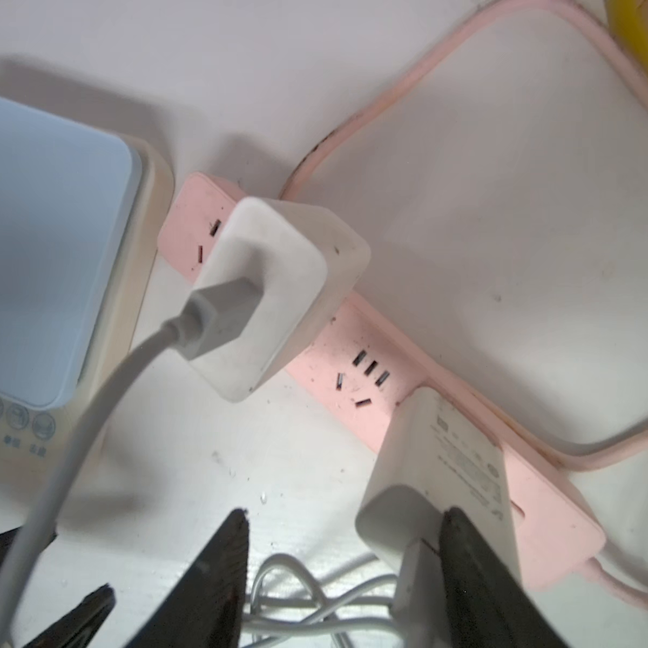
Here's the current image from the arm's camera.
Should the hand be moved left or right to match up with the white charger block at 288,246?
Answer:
Looks like left.
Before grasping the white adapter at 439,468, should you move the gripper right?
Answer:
Yep.
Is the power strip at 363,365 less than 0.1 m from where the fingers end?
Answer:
Yep.
